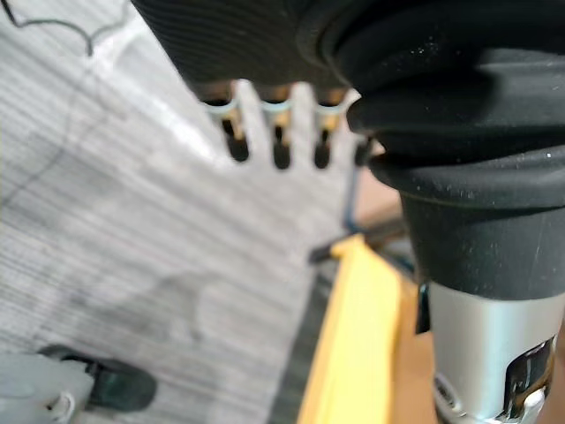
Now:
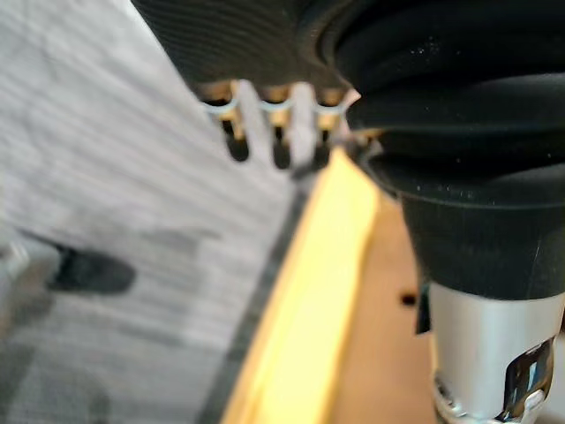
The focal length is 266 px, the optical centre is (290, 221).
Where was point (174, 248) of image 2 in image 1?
[196, 352]
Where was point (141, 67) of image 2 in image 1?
[176, 176]
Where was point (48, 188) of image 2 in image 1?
[83, 299]
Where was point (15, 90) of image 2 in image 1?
[63, 208]
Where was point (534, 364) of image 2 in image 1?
on the gripper
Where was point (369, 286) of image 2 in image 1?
[405, 396]
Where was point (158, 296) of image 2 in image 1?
[178, 409]
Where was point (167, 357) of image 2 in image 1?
out of view
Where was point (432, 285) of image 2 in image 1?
on the gripper
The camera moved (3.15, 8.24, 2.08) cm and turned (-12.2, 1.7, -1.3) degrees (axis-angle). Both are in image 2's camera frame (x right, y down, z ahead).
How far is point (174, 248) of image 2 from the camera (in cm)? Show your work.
Match in image 1: (196, 352)
Lens distortion: small
Without the rotation = (196, 352) rotated by (12.2, -1.7, 1.3) degrees = (192, 286)
Shift in y = 286 − 248 = 38 px
Pixels from centre = 286 − 221 = 65 px
Depth = (focal length × move down − pixels from centre × move ahead) ÷ shift = (266 × 8.24 − 65 × 2.08) ÷ 38 = (2191.84 − 135.2) ÷ 38 = 2056.64 ÷ 38 = 54.1 cm
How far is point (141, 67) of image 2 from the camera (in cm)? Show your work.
Match in image 1: (176, 176)
Lens distortion: small
Without the rotation = (176, 176) rotated by (12.2, -1.7, 1.3) degrees = (161, 111)
Shift in y = 111 − 67 = 44 px
Pixels from centre = 111 − 221 = -110 px
Depth = (focal length × move down − pixels from centre × move ahead) ÷ shift = (266 × 8.24 − (-110) × 2.08) ÷ 44 = (2191.84 − (-228.8)) ÷ 44 = 2420.64 ÷ 44 = 55.0 cm
